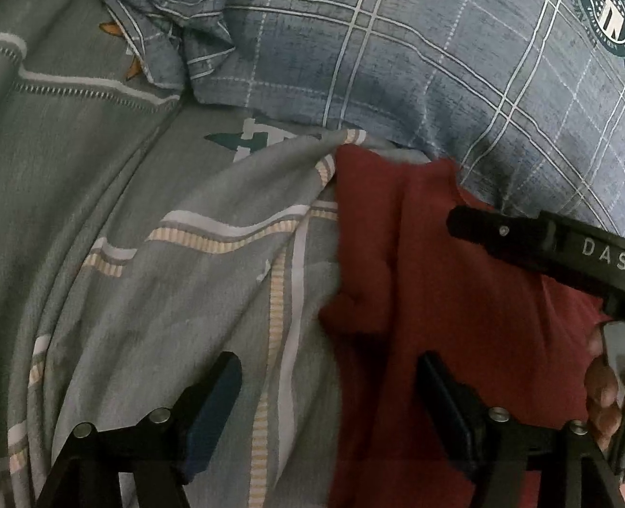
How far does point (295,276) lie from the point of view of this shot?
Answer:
~149 mm
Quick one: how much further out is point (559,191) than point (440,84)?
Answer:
~41 mm
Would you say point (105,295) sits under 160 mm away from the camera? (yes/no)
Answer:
yes
